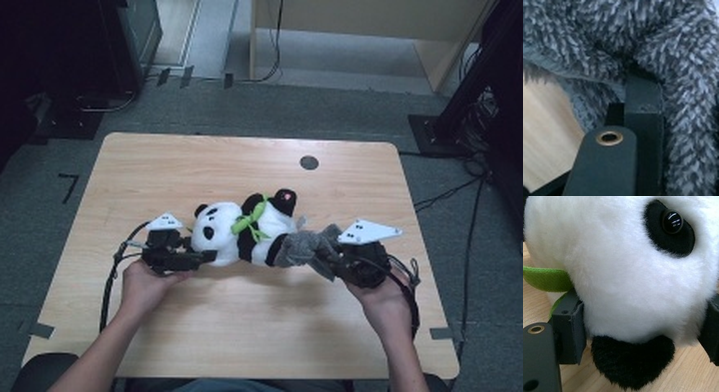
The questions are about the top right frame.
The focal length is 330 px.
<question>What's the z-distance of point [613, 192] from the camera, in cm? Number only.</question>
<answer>6</answer>
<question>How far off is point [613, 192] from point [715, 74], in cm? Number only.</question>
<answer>4</answer>
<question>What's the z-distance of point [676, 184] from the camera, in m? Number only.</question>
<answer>0.08</answer>
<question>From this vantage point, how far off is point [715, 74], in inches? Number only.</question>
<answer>3</answer>
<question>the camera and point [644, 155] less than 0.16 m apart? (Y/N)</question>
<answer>Y</answer>
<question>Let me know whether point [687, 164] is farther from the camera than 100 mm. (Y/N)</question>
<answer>N</answer>
